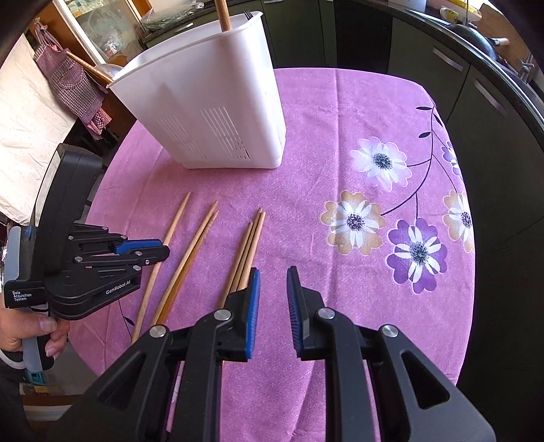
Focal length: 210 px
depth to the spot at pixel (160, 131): 179mm
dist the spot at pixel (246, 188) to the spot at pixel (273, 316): 133mm
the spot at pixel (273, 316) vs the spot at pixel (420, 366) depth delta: 128mm
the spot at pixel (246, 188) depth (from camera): 224mm
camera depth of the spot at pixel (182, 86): 122mm
